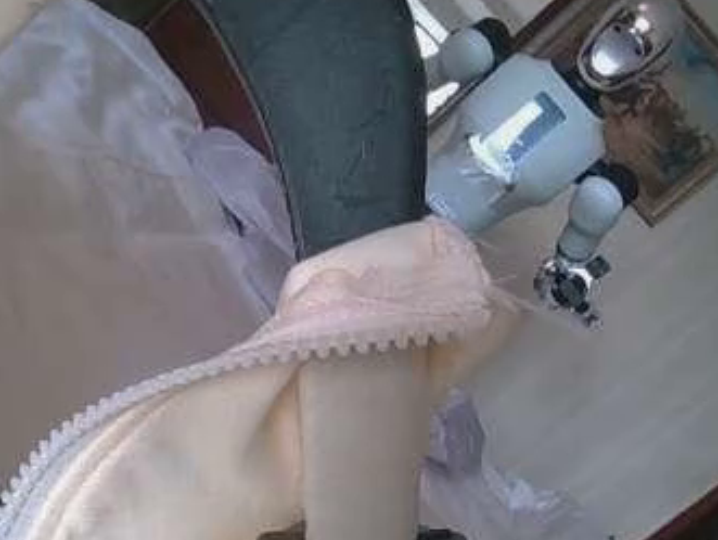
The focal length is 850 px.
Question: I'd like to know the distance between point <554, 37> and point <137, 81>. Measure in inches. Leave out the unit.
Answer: 93.1

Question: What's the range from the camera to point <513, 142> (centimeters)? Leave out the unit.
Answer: 178.4

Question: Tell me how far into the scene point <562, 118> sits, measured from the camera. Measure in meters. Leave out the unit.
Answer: 1.775

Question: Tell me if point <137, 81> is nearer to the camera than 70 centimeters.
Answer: no

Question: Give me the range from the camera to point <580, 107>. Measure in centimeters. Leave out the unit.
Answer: 178.8

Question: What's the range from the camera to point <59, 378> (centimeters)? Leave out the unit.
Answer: 45.6

